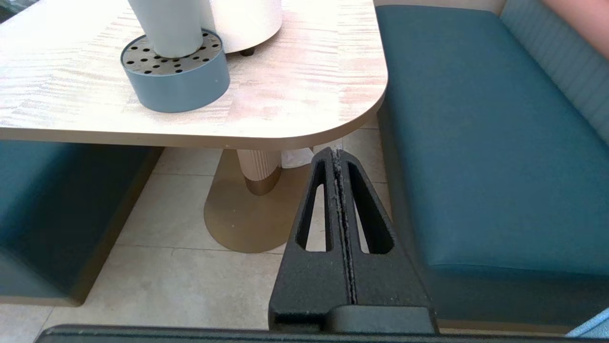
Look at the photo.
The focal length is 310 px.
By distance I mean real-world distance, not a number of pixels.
<question>Measure the spot at pixel column 99, row 142 to the spot at pixel column 512, row 227, straight line.</question>
<answer>roughly 703 mm</answer>
<question>Is the gap between the camera and the spot at pixel column 50, row 134 smaller than 610 mm?</question>
<answer>yes</answer>
<question>What's the difference between how far the spot at pixel column 399, row 42 is and how far the spot at pixel column 512, row 227 is from the camera?</question>
<answer>Estimated 505 mm.</answer>
